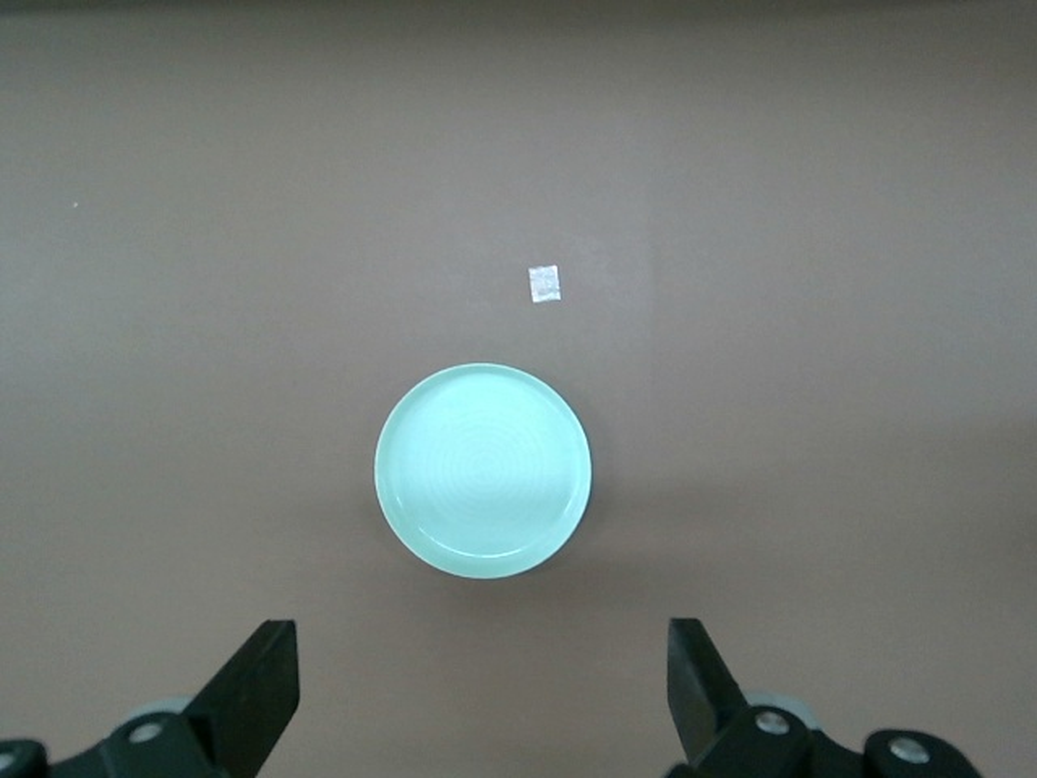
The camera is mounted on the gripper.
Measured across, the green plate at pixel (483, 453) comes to 19 cm.
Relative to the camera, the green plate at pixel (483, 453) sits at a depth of 55 cm.
